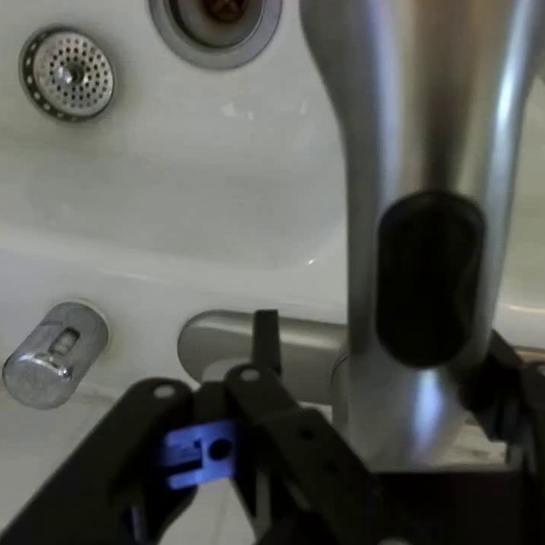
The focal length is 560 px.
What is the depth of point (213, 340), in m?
0.356
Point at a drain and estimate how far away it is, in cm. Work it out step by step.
Position in the image: (65, 63)
Edges: (20, 74), (113, 74)
Span in the image = 113 - 20 = 93 px
Physical span: about 8.1 cm
Distance from the camera = focal length * physical span / span in the image = 560 * 8.1 / 93 = 48.8 cm
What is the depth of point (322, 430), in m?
0.098
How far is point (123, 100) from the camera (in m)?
0.500
